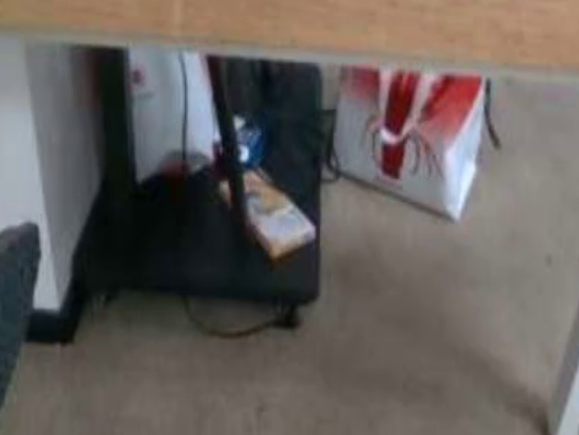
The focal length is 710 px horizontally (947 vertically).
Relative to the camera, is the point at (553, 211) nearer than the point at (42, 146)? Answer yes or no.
no

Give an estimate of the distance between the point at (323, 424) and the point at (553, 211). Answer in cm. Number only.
70.1

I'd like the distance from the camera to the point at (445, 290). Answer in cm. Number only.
129.4

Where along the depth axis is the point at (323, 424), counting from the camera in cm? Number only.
106.7

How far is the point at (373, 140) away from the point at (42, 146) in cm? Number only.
67.5

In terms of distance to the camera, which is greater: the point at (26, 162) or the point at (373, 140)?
point at (373, 140)

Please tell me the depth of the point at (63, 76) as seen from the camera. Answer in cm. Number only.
107.8

